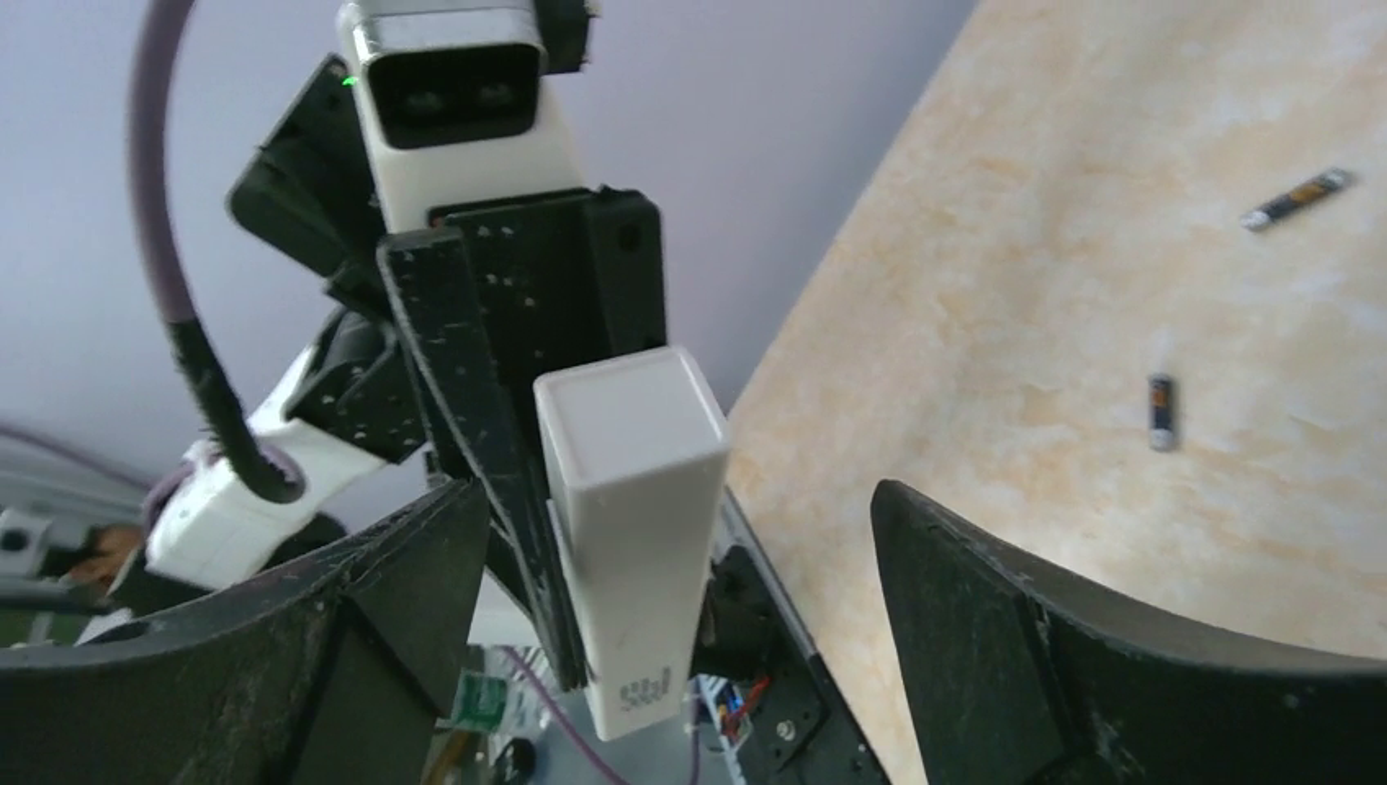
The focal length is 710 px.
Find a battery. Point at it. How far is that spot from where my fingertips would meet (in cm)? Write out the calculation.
Where the fingertips would meet: at (675, 495), depth: about 14.9 cm
Battery: at (1163, 385), depth: about 37.9 cm
Ahead = object depth - fingertip depth = 37.9 - 14.9 = 23.0 cm
Right of the fingertips: about 25.8 cm
Down from the fingertips: about -2.7 cm
Distance = sqrt(ahead^2 + right^2 + down^2) = sqrt(23.0^2 + 25.8^2 + (-2.7)^2) = 34.7 cm
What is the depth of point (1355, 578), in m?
0.29
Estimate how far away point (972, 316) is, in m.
0.52
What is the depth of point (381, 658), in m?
0.10
